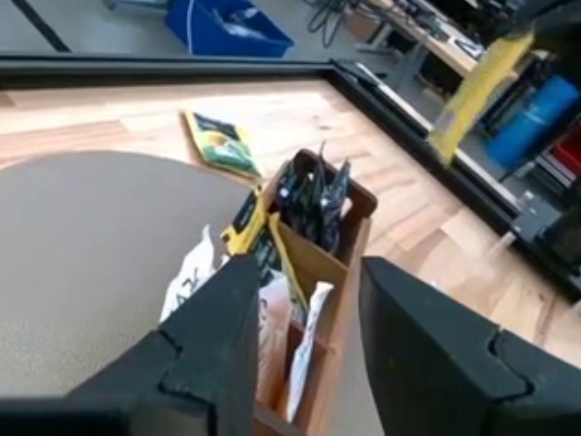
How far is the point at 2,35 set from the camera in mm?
2007

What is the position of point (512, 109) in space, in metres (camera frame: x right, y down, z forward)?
(1.466, -0.727, 4.006)

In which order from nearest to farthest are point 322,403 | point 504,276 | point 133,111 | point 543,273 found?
point 322,403, point 133,111, point 504,276, point 543,273

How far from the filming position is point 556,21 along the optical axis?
13.03 inches

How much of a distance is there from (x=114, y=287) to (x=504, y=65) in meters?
0.25

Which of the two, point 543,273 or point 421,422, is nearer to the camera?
point 421,422

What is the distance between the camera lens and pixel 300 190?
1.291 ft

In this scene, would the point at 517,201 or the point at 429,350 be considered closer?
the point at 429,350

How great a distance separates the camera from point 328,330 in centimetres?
32.8

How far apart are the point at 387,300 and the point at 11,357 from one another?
22.5 centimetres

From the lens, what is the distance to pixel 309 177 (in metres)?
0.41

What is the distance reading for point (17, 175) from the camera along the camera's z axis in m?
0.34

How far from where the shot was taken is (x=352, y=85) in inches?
31.38

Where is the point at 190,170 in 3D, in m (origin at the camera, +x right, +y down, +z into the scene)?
(-0.077, -0.037, 0.450)

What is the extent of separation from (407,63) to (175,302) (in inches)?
85.25

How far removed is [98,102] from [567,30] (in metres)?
0.32

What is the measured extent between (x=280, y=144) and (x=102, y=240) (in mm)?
266

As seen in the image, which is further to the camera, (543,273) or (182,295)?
(543,273)

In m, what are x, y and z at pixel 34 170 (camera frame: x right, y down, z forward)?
(-0.156, -0.029, 0.352)

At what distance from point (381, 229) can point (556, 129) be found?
375.7cm

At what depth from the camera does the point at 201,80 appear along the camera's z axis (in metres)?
0.57

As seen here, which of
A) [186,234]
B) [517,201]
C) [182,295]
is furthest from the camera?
[517,201]

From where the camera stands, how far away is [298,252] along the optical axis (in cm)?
37.5
